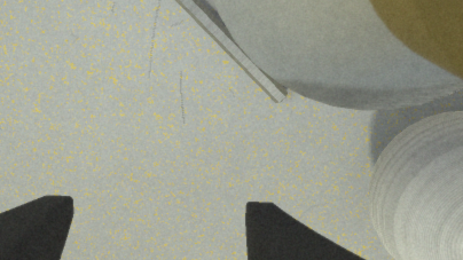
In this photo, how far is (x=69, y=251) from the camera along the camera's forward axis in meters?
0.235

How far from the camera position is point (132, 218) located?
0.752 feet

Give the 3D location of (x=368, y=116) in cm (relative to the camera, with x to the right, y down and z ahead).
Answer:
(5.8, -0.6, 21.3)

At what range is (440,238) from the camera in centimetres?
16.3

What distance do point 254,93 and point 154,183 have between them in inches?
2.41

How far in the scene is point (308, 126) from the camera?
0.214 meters

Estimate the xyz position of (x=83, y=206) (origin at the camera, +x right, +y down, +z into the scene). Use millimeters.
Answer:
(-69, 36, 227)

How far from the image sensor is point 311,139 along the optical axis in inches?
8.52

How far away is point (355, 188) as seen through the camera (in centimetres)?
22.4

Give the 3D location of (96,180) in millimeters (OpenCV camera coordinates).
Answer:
(-61, 23, 223)

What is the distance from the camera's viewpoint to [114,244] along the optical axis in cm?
23.4

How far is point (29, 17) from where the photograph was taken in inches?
7.80

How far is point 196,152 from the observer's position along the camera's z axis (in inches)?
8.60
